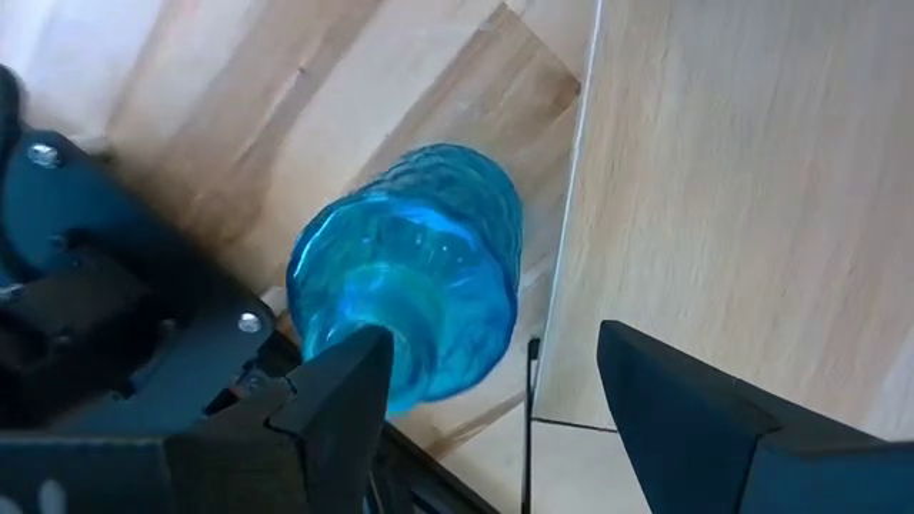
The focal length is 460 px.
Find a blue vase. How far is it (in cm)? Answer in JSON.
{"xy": [404, 264], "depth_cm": 10.8}
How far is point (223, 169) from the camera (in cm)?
20.8
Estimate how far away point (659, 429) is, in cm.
7.9
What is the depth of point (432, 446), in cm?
25.4
